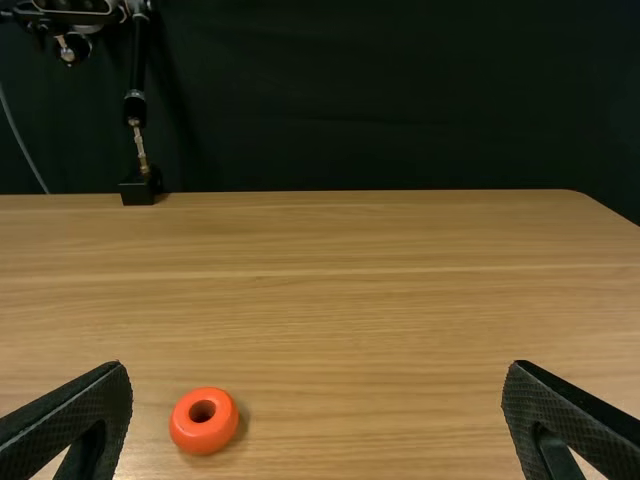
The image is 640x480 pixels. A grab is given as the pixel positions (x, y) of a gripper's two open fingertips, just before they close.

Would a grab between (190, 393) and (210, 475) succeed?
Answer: Yes

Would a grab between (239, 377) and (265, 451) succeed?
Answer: No

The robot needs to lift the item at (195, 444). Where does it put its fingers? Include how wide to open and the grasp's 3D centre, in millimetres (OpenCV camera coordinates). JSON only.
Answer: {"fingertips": [[154, 446], [253, 411]], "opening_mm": 65, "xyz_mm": [-71, 124, 256]}

